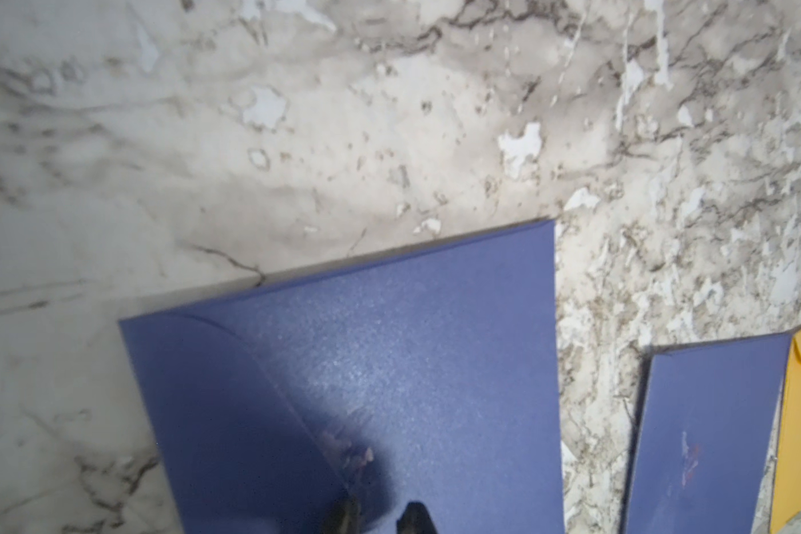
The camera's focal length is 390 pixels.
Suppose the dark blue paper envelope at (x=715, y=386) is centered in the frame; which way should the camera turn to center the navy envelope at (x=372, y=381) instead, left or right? left
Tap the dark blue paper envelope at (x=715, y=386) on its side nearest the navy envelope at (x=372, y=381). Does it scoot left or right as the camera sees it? right
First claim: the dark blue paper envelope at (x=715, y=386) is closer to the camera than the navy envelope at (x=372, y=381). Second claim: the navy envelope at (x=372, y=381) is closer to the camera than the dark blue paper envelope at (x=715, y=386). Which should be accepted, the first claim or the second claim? the second claim
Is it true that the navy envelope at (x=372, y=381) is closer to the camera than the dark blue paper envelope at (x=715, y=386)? yes
